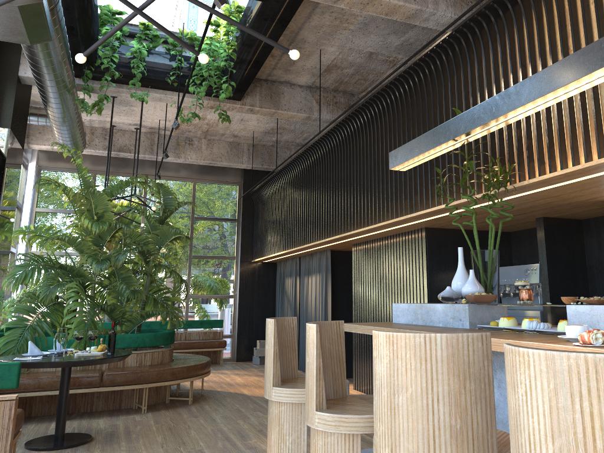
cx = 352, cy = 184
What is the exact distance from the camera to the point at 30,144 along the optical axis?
937cm

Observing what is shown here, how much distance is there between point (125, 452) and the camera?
436 centimetres

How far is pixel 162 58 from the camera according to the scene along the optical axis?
6886mm

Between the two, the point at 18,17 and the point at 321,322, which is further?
the point at 18,17

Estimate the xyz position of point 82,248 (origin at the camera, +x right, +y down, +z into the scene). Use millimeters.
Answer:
(-3465, 825, 6746)

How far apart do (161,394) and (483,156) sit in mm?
4992

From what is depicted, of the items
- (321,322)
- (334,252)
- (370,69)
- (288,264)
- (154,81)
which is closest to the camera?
(321,322)

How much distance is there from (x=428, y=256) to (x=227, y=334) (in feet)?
21.4

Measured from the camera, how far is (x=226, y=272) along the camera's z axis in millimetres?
11168

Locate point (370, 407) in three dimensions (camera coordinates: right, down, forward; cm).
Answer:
(9, 109, 257)

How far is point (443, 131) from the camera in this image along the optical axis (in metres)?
3.73

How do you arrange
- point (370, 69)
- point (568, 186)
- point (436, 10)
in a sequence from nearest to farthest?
point (568, 186) < point (436, 10) < point (370, 69)

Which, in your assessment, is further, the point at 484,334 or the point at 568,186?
the point at 568,186

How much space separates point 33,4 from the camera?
3870 mm

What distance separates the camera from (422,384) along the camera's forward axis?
181 centimetres

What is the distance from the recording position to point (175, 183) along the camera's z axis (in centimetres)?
1111

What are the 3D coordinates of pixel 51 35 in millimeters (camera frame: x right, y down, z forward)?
(-2526, -1252, 4401)

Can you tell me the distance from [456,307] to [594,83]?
1.61 metres

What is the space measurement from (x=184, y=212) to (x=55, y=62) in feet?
20.3

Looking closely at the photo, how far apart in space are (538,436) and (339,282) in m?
7.51

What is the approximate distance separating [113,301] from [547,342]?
20.1ft

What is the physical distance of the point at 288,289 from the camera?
10.2 meters

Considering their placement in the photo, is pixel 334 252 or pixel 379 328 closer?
pixel 379 328
